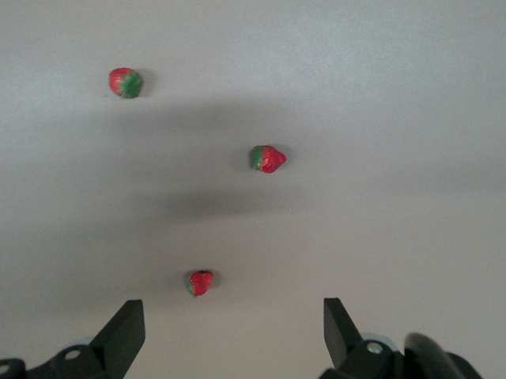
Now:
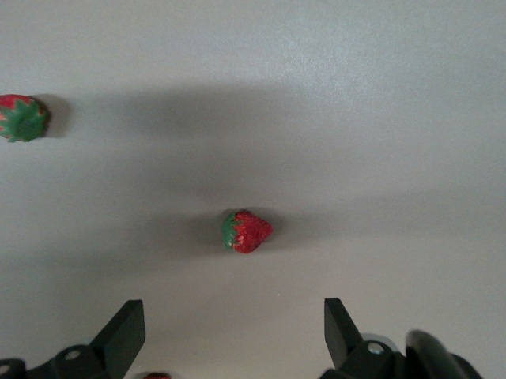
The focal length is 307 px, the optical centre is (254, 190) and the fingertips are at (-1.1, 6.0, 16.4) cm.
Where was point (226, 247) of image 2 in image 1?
[256, 168]
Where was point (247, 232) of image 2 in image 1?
[270, 156]
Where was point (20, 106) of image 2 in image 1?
[130, 74]
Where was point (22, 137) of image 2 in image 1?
[129, 95]
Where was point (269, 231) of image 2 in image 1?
[285, 159]
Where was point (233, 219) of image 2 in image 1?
[260, 149]
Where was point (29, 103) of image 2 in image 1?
[134, 73]
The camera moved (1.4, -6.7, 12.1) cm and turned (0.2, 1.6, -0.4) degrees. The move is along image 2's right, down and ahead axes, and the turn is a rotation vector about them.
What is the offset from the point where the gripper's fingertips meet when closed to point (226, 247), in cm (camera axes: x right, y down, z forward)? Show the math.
Match in image 1: (256, 168)
Lens distortion: small
With the camera's turn undone = (256, 168) rotated by (-0.2, -1.6, 0.4) degrees = (248, 169)
Parallax in y = 169 - 247 = -78 px
Pixels from centre = 169 - 190 = -21 px
Depth = (focal length · move down - pixels from centre · move ahead) / parallax = (307 · (-6.7) - (-21) · 12.1) / (-78) = (-2056.9 - (-254.1)) / (-78) = -1802.8 / (-78) = 23.1 cm
Right of the camera = (x - centre x) · depth / focal length = (226 - 254) · 23.1 / 307 = -2.1 cm
Down from the camera = (y - centre y) · depth / focal length = (247 - 190) · 23.1 / 307 = 4.3 cm
From the fingertips = (right, down, depth) - fingertips = (-2.1, 4.3, 23.1) - (-1.1, 6.0, 16.4) = (-1.0, -1.7, 6.7) cm
Between the fingers? no
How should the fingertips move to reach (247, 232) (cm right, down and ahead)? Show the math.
Match in image 1: (270, 156)
Lens distortion: small
With the camera's turn undone = (270, 156) rotated by (-0.2, -1.6, 0.4) degrees = (262, 157)
Parallax in y = 157 - 232 = -75 px
Pixels from centre = 157 - 190 = -33 px
Depth = (focal length · move down - pixels from centre · move ahead) / parallax = (307 · (-6.7) - (-33) · 12.1) / (-75) = (-2056.9 - (-399.3)) / (-75) = -1657.6 / (-75) = 22.1 cm
Right of the camera = (x - centre x) · depth / focal length = (247 - 254) · 22.1 / 307 = -0.5 cm
Down from the camera = (y - centre y) · depth / focal length = (232 - 190) · 22.1 / 307 = 3.0 cm
From the fingertips = (right, down, depth) - fingertips = (-0.5, 3.0, 22.1) - (-1.1, 6.0, 16.4) = (0.6, -3.0, 5.7) cm
Between the fingers? no
